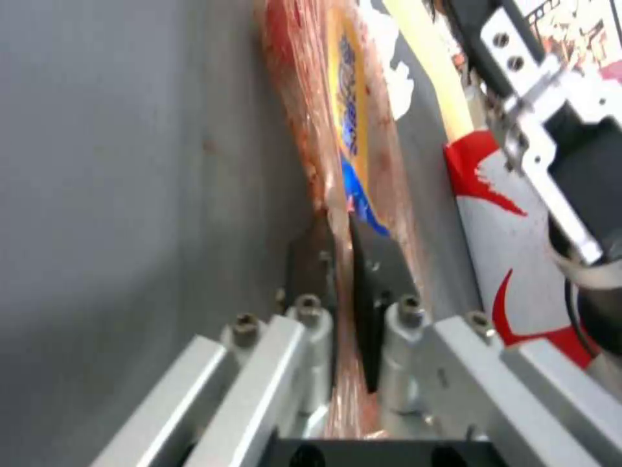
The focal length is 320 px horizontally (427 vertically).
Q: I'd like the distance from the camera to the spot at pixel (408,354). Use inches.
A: ~3.4 inches
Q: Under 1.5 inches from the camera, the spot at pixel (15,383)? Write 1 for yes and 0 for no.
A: 0
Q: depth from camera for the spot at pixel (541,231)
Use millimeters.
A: ~324 millimeters
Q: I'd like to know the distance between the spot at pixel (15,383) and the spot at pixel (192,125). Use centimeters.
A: ~7.8 centimeters
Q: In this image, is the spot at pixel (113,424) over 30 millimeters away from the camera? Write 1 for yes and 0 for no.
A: 1
